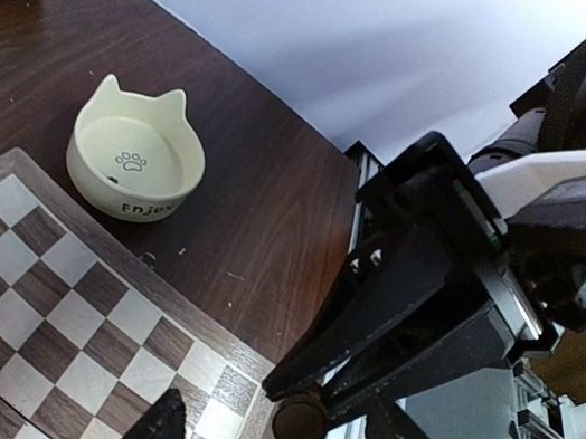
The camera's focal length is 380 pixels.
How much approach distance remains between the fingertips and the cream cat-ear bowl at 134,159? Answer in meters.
0.264 m

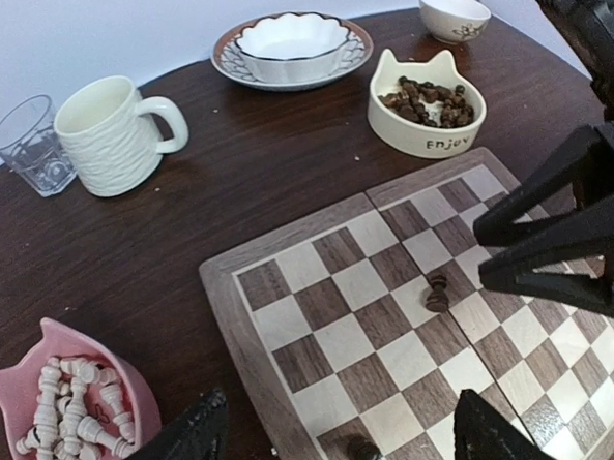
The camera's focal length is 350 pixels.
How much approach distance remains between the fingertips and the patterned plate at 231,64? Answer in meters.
0.358 m

